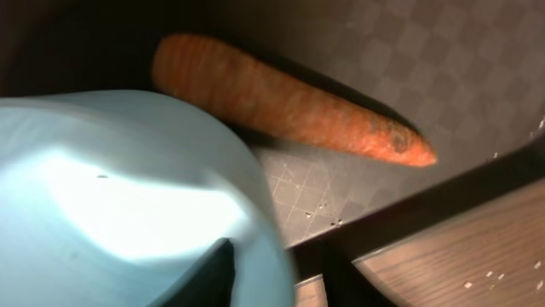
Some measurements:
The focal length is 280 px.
Q: Distance between end-effector fingertips and the carrot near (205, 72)?
A) 7.6 inches
B) 2.7 inches
C) 4.6 inches
A: B
